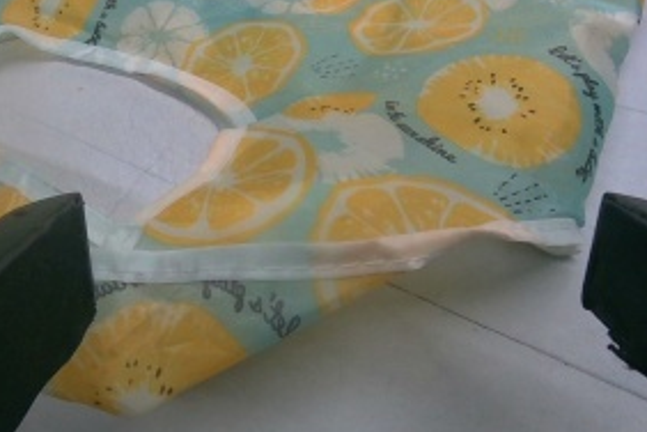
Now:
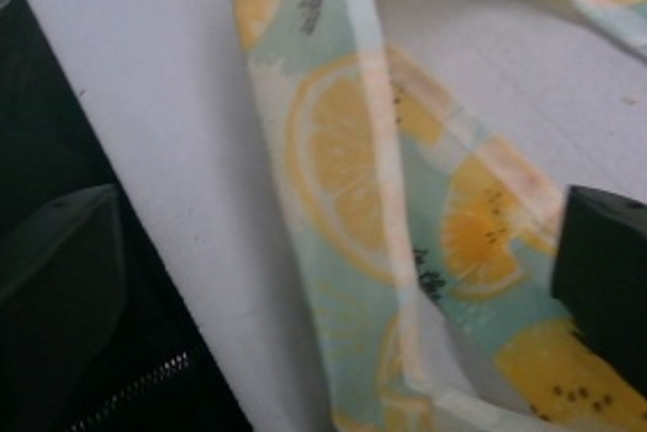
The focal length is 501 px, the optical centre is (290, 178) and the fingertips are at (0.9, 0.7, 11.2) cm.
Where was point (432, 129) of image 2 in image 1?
out of view
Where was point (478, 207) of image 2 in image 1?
out of view
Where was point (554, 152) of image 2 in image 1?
[32, 135]
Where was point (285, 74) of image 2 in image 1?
out of view
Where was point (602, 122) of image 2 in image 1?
[62, 107]
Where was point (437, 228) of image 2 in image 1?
out of view
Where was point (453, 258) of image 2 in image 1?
out of view
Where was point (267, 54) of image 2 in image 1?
out of view
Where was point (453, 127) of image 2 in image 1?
out of view
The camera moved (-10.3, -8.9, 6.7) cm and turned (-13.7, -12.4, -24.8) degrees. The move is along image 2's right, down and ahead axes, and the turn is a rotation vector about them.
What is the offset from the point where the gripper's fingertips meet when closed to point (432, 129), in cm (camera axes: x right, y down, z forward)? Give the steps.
Match in image 1: out of view, so can't triangulate
Estimated depth ~ 12.3 cm
Right of the camera = (x - centre x) * depth / focal length = (432 - 290) * 12.3 / 501 = 3.5 cm
Down from the camera = (y - centre y) * depth / focal length = (129 - 178) * 12.3 / 501 = -1.2 cm
From the fingertips = (right, down, depth) - fingertips = (3.5, -1.2, 12.3) - (0.9, 0.7, 11.2) = (2.6, -1.9, 1.1) cm
Between the fingers? no
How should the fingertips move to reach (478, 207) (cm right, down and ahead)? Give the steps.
Match in image 1: out of view, so can't triangulate
Estimated depth ~ 11.8 cm
Right of the camera = (x - centre x) * depth / focal length = (478 - 290) * 11.8 / 501 = 4.4 cm
Down from the camera = (y - centre y) * depth / focal length = (207 - 178) * 11.8 / 501 = 0.7 cm
From the fingertips = (right, down, depth) - fingertips = (4.4, 0.7, 11.8) - (0.9, 0.7, 11.2) = (3.5, 0.0, 0.6) cm
Between the fingers? maybe
